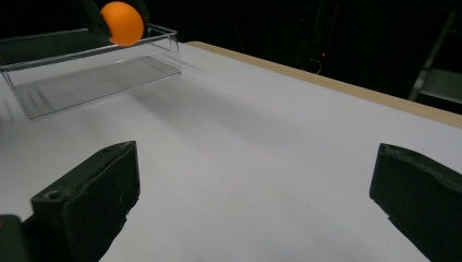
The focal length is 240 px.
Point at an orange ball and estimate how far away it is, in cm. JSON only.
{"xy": [121, 14], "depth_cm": 21.9}
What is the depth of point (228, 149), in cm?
27.2
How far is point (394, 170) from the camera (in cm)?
7.8
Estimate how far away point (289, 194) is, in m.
0.216
